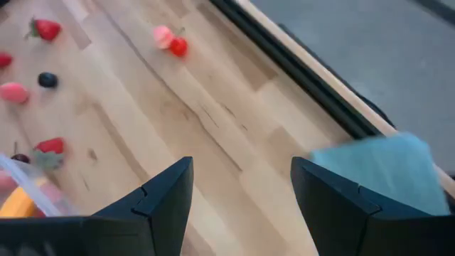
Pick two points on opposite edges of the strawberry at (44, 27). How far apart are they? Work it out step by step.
True size ≈ 3.0 cm
Opposite edges: (42, 37), (47, 19)
Size in the image = √((47 - 42)² + (37 - 19)²) = 19 px
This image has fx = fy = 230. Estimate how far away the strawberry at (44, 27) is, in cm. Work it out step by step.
Depth = focal length · true size / size in the image = 230 · 3.0 / 19 = 36.3 cm
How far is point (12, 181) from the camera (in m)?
0.316
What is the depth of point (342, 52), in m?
1.198
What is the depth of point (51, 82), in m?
0.351
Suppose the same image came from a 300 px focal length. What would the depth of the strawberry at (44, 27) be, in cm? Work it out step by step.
Depth = focal length · true size / size in the image = 300 · 3.0 / 19 = 47.4 cm
